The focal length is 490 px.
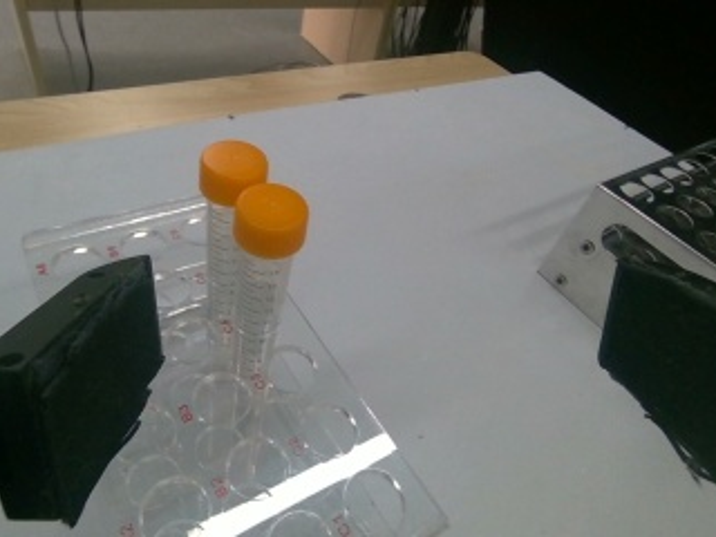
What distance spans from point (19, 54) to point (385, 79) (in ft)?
5.82

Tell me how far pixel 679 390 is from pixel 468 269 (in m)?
0.24

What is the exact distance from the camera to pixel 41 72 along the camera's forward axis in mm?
1347

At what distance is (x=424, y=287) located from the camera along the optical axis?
29.9cm

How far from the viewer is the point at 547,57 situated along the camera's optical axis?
1.26m

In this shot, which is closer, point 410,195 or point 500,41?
point 410,195

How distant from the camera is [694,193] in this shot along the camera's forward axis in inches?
11.58

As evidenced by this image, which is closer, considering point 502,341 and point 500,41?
point 502,341

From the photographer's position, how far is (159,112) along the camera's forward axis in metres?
0.40

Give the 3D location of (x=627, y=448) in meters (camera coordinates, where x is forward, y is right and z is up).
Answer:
(0.252, 0.136, -0.091)

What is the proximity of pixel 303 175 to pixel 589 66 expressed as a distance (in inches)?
42.35

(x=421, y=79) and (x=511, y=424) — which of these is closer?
(x=511, y=424)

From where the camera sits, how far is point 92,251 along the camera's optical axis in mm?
173

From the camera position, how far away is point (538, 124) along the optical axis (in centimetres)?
49.0

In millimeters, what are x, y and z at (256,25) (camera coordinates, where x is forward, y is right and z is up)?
(2262, -483, 1148)

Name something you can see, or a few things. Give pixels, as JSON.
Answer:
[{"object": "clear plastic rack", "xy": [224, 415]}]

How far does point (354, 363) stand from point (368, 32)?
187.5 cm

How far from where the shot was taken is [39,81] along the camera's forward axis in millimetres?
1350
